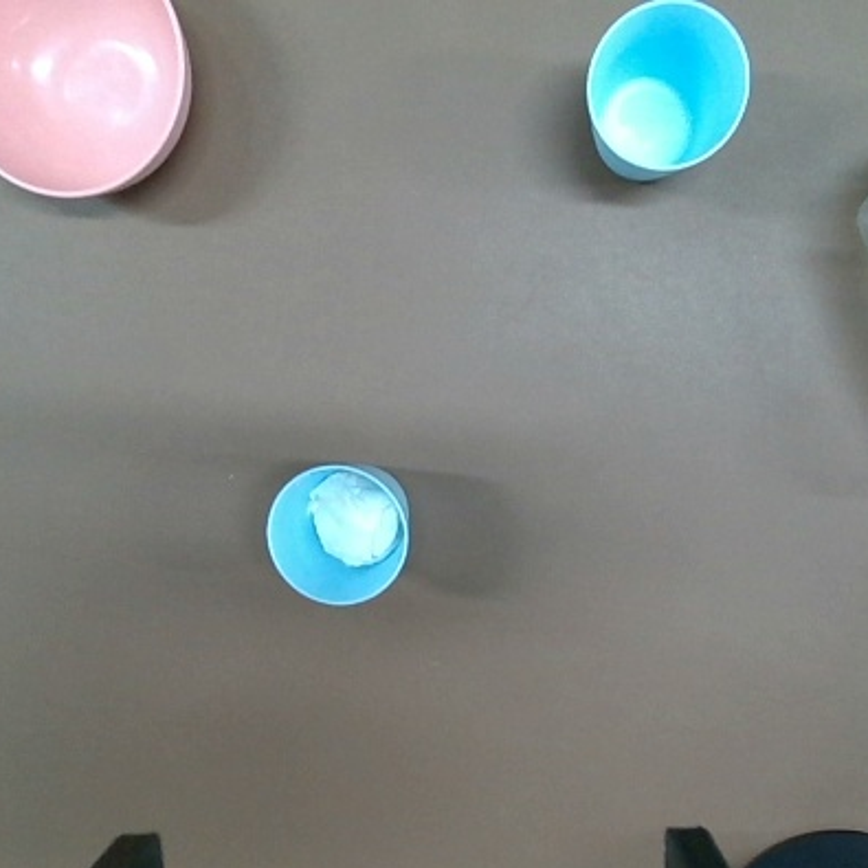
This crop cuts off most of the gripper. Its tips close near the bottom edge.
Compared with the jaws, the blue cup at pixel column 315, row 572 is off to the left.
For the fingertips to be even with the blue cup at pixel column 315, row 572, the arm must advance 33.2 cm.
